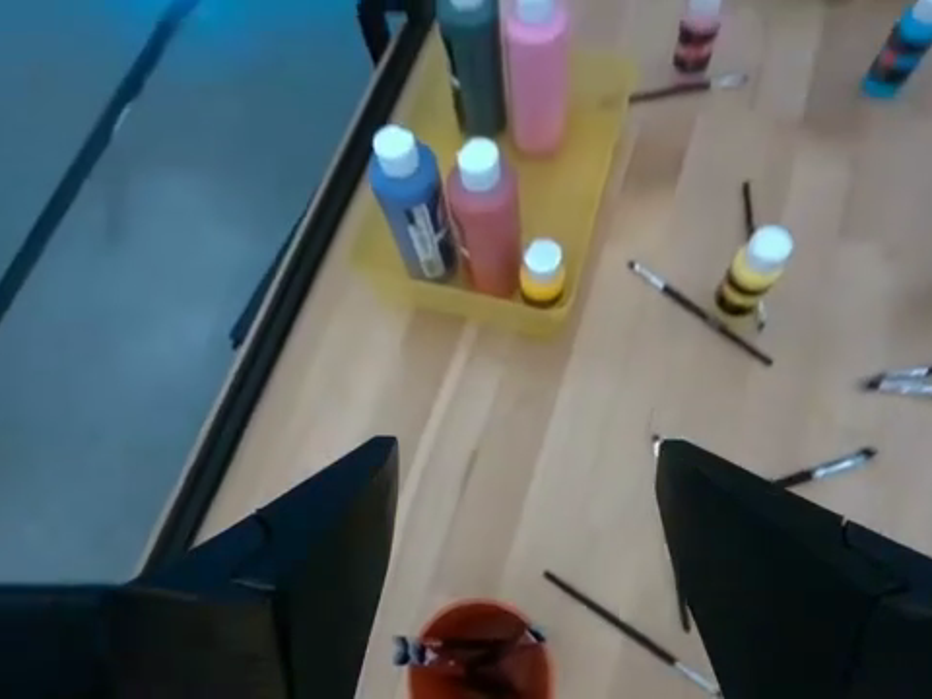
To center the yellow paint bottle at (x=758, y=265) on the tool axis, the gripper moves 19.0 cm right and 3.4 cm down.
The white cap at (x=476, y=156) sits 32.7 cm from the gripper's fingertips.
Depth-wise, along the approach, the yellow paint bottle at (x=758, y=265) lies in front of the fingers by 33.3 cm.
